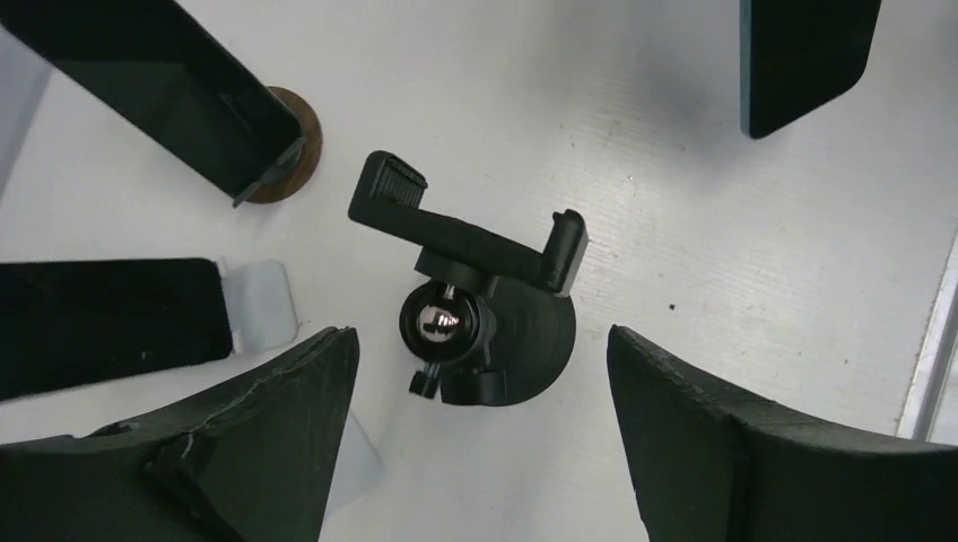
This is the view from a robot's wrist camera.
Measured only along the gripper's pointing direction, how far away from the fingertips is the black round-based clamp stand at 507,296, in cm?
Roughly 12.4 centimetres.
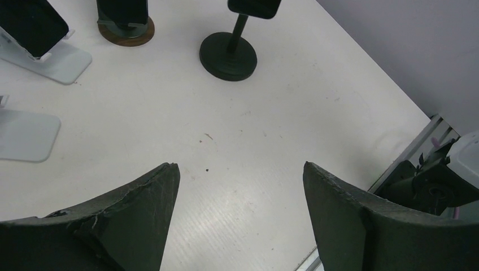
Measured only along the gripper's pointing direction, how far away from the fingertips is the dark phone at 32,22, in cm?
Roughly 22.3 centimetres.
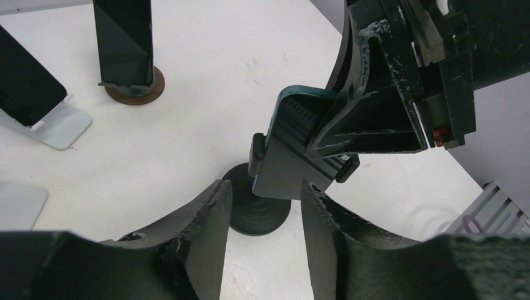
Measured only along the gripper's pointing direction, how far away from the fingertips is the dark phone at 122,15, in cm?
Roughly 28.8 centimetres.
